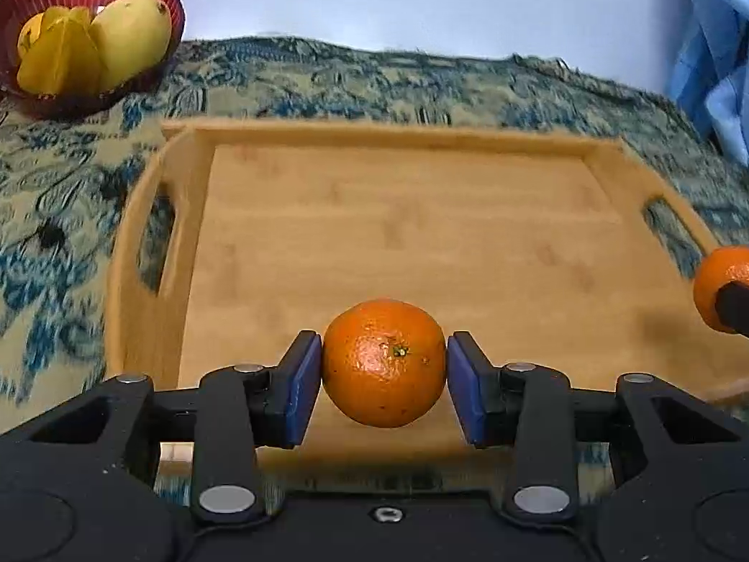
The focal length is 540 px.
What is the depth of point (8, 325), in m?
0.24
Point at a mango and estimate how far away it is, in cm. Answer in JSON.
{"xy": [130, 30], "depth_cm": 41.6}
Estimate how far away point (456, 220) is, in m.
0.34
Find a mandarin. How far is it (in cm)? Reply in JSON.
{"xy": [382, 373], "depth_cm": 13.2}
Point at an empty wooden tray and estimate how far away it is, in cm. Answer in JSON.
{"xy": [606, 152], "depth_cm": 41.8}
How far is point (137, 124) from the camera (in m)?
0.40
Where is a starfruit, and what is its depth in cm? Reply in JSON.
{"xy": [55, 59], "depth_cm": 37.4}
